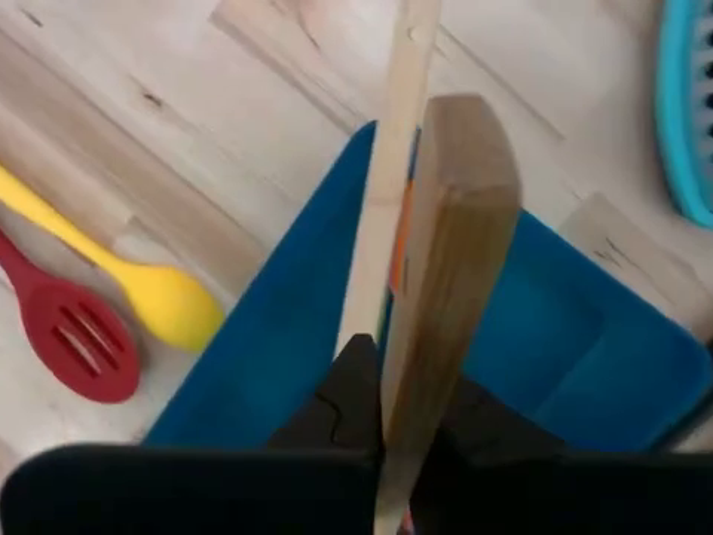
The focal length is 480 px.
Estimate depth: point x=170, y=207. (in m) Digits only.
0.271

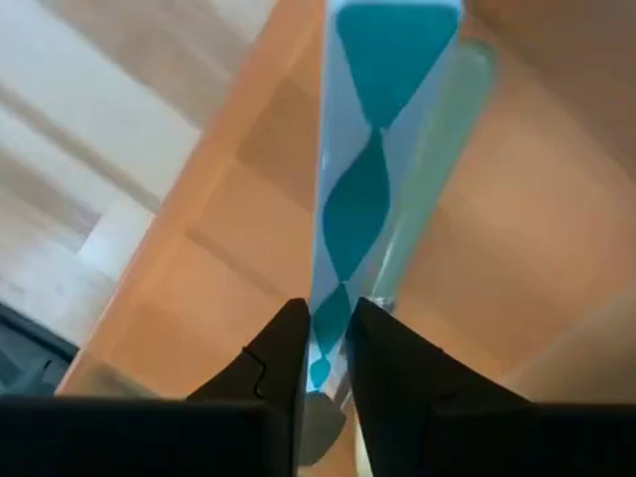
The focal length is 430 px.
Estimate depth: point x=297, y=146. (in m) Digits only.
0.163

